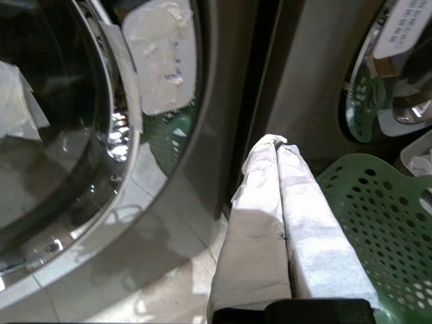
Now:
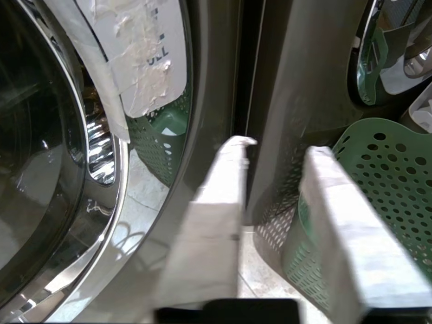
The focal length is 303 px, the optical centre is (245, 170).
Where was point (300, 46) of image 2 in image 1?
[295, 82]
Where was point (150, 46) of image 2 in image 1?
[168, 66]
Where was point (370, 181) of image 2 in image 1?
[357, 212]
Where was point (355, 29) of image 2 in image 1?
[343, 74]
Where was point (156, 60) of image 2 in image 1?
[171, 76]
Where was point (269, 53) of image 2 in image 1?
[270, 83]
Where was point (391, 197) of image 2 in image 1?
[375, 231]
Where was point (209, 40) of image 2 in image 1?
[215, 67]
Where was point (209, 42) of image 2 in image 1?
[215, 68]
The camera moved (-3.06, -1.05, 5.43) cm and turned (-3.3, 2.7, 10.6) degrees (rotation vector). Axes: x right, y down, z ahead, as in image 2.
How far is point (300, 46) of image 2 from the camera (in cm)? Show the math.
In image 1: (295, 82)
Lens distortion: small
Without the rotation = (295, 82) rotated by (3.3, -2.7, -10.6) degrees = (262, 57)
Shift in x = 262 − 300 = -38 px
Pixels from centre = 262 − 245 = 17 px
Depth = (focal length × move right − pixels from centre × move ahead) / shift = (303 × (-3.06) − 17 × 5.43) / (-38) = (-927.18 − 92.31) / (-38) = -1019.49 / (-38) = 26.8 cm
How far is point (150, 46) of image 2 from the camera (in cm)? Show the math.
In image 1: (168, 66)
Lens distortion: small
Without the rotation = (168, 66) rotated by (3.3, -2.7, -10.6) degrees = (131, 62)
Shift in x = 131 − 150 = -19 px
Pixels from centre = 131 − 245 = -114 px
Depth = (focal length × move right − pixels from centre × move ahead) / shift = (303 × (-3.06) − (-114) × 5.43) / (-19) = (-927.18 − (-619.02)) / (-19) = -308.16 / (-19) = 16.2 cm
